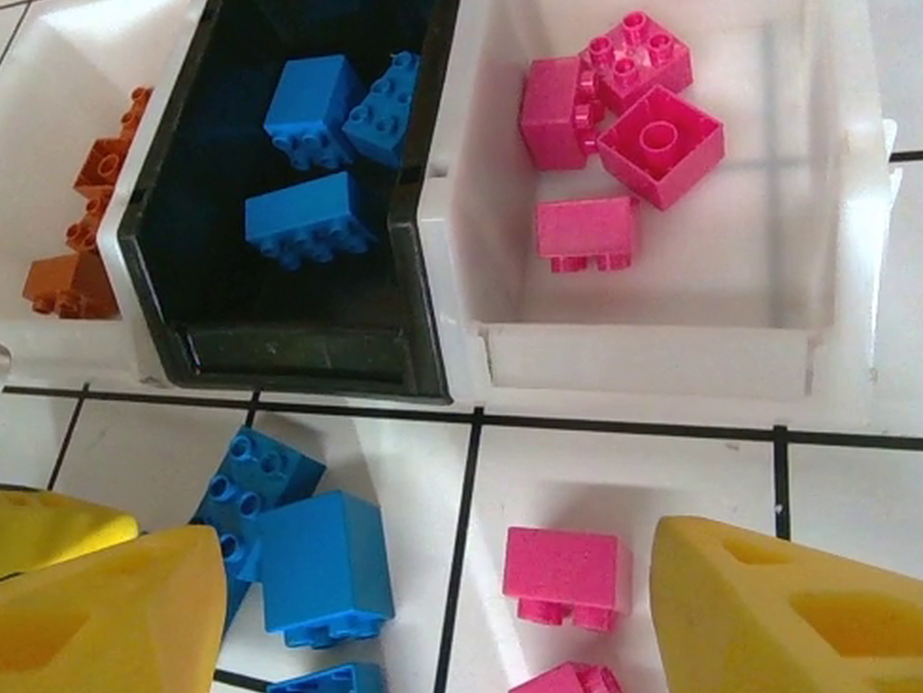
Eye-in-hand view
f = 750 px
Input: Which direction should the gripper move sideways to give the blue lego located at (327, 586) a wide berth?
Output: right
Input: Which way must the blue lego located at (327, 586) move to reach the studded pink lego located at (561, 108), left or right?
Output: right
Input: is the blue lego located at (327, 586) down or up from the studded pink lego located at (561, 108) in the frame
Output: down
